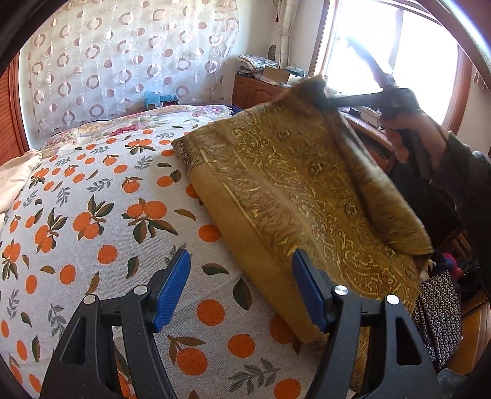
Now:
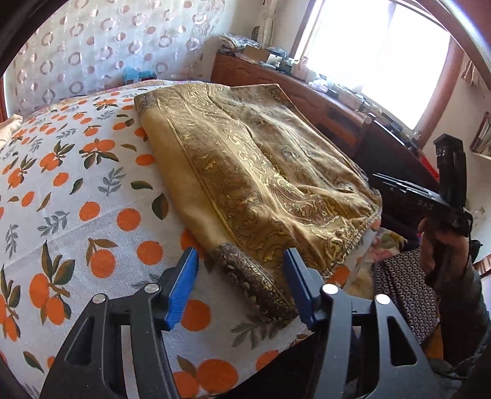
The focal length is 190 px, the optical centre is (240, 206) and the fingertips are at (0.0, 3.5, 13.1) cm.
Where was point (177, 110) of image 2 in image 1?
[229, 165]
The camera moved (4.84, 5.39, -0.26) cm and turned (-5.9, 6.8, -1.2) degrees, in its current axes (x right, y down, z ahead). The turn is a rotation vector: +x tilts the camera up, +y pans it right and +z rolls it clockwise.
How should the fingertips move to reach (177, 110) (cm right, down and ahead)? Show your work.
Match in image 1: (229, 165)
Lens distortion: too large to triangulate
Depth ≈ 20.4 cm
Right of the camera ≈ -7.8 cm
Down from the camera ≈ -11.8 cm
From the fingertips = (right, down, depth) − fingertips = (-7.8, -11.8, 20.4) − (0.0, 3.5, 13.1) = (-7.8, -15.3, 7.3) cm
Between the fingers? no
